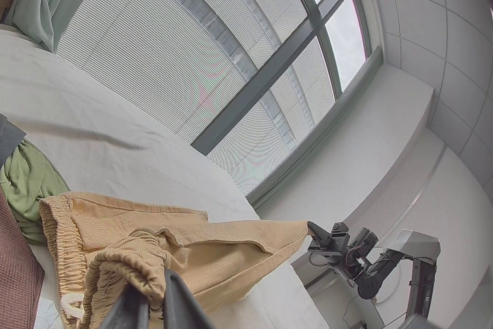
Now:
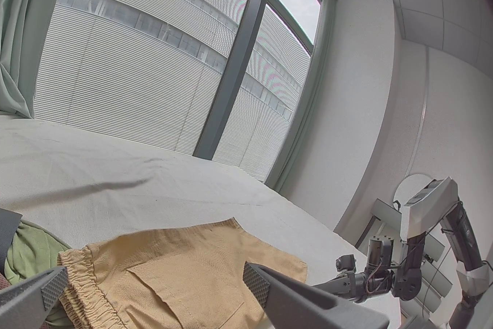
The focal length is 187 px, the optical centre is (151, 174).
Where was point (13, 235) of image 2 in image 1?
[14, 147]
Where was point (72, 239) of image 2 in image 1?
[64, 171]
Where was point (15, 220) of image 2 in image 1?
[19, 135]
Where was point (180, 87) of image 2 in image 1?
[203, 78]
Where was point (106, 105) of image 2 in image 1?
[128, 67]
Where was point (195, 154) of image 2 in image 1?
[193, 144]
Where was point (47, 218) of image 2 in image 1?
[46, 145]
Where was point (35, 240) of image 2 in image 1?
[33, 158]
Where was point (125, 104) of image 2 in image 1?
[146, 73]
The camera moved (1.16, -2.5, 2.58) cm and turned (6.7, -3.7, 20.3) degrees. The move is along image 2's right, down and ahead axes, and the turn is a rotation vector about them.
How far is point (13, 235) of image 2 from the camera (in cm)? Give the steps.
Same point in image 1: (14, 147)
Lens distortion: too large to triangulate
Depth by eye: about 19.5 cm
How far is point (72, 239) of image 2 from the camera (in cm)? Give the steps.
Same point in image 1: (64, 171)
Lens distortion: too large to triangulate
Depth by eye: about 27.2 cm
